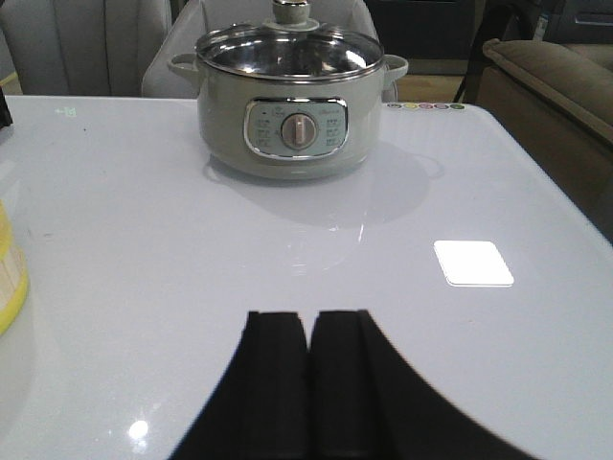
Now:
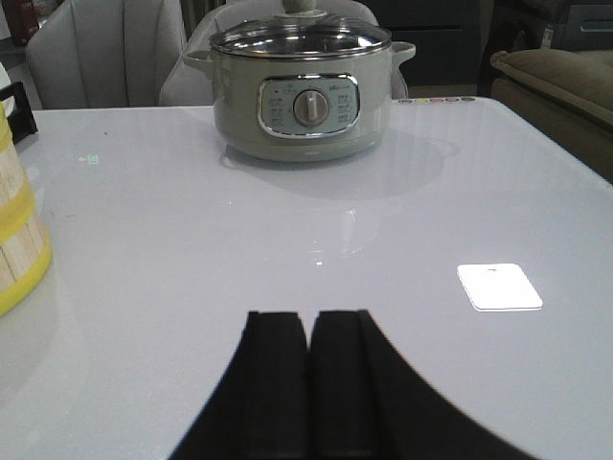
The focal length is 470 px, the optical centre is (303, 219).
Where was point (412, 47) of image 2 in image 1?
[405, 64]
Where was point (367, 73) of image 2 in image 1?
[358, 96]
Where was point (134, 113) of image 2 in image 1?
[115, 105]
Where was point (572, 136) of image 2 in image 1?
[556, 137]
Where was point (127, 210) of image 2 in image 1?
[107, 230]
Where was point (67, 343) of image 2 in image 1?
[45, 394]
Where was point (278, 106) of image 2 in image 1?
[265, 128]
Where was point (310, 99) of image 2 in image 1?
[299, 122]
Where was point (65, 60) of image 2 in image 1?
[42, 26]
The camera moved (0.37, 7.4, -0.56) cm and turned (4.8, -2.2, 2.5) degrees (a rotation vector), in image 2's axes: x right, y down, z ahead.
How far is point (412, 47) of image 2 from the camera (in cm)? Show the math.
Match in image 1: (405, 64)
Lens distortion: small
Corrected for the turn = (405, 64) rotated by (-4.8, 2.2, -2.5) degrees = (415, 101)
Disparity in y = 101 - 47 = 54 px
Pixels from centre = 101 - 219 = -118 px
Depth = (focal length * move down - pixels from centre * move ahead) / disparity = (470 * 7.4 - (-118) * (-0.56)) / 54 = (3478 - 66.08) / 54 = 3411.92 / 54 = 63.2 cm
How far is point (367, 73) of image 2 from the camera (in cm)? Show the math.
Match in image 1: (358, 96)
Lens distortion: small
Corrected for the turn = (358, 96) rotated by (-4.8, 2.2, -2.5) degrees = (371, 134)
Disparity in y = 134 - 73 = 61 px
Pixels from centre = 134 - 219 = -85 px
Depth = (focal length * move down - pixels from centre * move ahead) / disparity = (470 * 7.4 - (-85) * (-0.56)) / 61 = (3478 - 47.6) / 61 = 3430.4 / 61 = 56.2 cm
